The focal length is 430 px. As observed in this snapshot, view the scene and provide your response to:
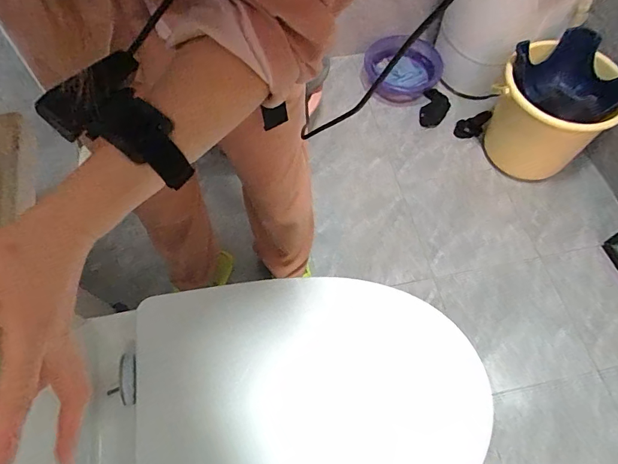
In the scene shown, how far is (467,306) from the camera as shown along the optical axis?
1124mm

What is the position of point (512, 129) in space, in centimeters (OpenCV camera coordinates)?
(60.1, -30.3, 125.4)

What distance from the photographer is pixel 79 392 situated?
0.28 m

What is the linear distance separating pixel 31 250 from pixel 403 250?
41.03 inches

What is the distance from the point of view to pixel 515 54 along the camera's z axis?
108.9 centimetres

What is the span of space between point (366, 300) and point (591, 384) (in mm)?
747

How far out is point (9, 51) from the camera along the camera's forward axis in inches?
40.71

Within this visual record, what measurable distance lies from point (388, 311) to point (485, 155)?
35.87 inches

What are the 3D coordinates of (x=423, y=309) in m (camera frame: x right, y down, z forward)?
(0.174, 0.118, 0.646)

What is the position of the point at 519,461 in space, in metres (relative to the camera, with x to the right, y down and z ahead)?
(0.466, 0.507, 0.942)

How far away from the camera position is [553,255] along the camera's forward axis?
1214 millimetres

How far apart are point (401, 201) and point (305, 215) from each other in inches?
19.78

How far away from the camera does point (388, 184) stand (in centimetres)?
130.2

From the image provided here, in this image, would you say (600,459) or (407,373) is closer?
(407,373)

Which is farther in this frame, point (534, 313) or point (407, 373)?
point (534, 313)

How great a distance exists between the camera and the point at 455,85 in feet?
4.58

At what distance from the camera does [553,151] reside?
1184mm

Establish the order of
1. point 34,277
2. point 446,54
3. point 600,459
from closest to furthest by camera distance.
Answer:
point 34,277 → point 600,459 → point 446,54

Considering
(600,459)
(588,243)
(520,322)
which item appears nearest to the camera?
(600,459)

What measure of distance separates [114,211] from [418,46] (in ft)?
4.51

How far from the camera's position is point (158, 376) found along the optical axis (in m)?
0.58

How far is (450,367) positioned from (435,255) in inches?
24.81
